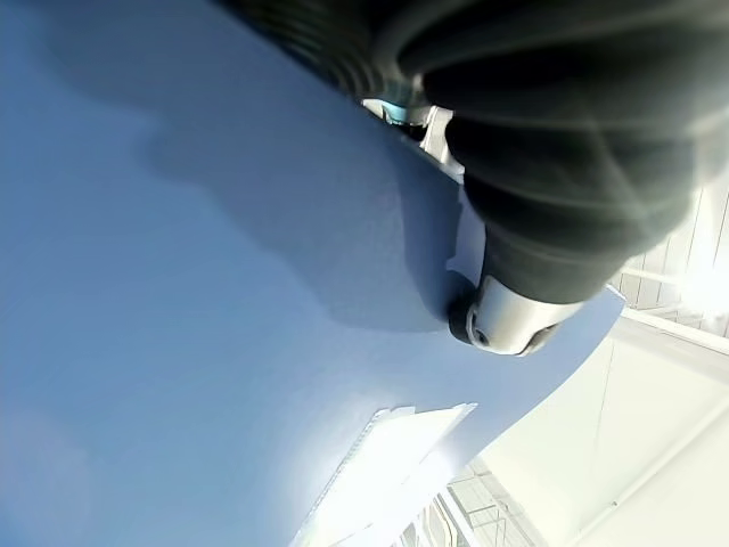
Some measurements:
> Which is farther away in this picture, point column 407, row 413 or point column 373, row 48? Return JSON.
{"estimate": "point column 407, row 413"}
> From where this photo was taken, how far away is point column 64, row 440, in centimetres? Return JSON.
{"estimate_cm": 8.9}
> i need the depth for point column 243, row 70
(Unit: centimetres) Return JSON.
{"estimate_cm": 6.6}
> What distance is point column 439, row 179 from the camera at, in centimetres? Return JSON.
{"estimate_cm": 10.1}
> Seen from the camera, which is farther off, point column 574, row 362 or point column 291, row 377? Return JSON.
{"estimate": "point column 574, row 362"}
